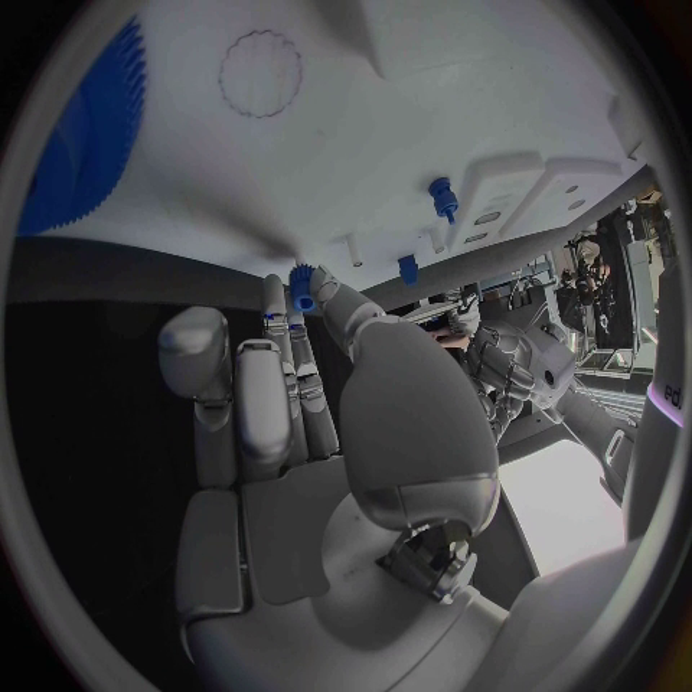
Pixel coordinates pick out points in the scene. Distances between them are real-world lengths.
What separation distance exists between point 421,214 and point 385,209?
3.3 centimetres

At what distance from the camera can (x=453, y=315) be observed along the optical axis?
1482 mm

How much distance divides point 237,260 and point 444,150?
126 mm

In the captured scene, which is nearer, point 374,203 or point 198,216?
point 198,216

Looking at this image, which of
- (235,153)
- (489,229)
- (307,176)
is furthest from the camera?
(489,229)

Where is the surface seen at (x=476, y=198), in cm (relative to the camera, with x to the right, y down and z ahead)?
(8.8, -7.6, 9.3)

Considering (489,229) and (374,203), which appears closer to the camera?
(374,203)

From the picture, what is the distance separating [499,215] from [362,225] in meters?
0.120

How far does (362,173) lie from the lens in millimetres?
76

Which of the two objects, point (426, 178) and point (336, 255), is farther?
point (336, 255)

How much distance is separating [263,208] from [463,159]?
105 mm

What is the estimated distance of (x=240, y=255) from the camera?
4.13 inches

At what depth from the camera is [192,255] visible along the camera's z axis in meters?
0.084

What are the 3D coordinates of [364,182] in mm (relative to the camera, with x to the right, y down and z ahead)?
(11, -64, 82)

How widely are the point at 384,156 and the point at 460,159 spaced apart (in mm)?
45

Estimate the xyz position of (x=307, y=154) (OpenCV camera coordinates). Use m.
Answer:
(-0.013, -0.059, 0.060)

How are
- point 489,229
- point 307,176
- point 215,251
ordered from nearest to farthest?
point 307,176
point 215,251
point 489,229

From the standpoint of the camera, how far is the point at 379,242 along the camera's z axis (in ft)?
0.490

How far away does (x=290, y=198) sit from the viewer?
0.079 m

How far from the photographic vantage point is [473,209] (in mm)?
105

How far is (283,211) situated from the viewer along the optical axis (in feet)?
0.280

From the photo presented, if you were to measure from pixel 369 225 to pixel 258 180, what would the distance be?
0.263 feet

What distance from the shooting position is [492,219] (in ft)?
0.401
